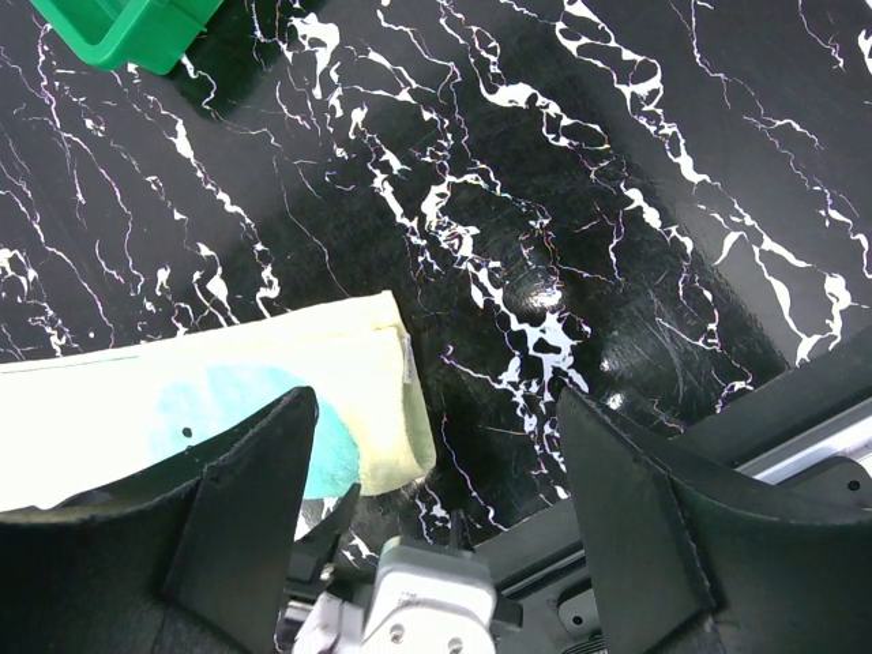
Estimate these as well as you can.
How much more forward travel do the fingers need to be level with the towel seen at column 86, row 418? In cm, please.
14 cm
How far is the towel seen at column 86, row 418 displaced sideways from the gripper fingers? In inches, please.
Left 11 in
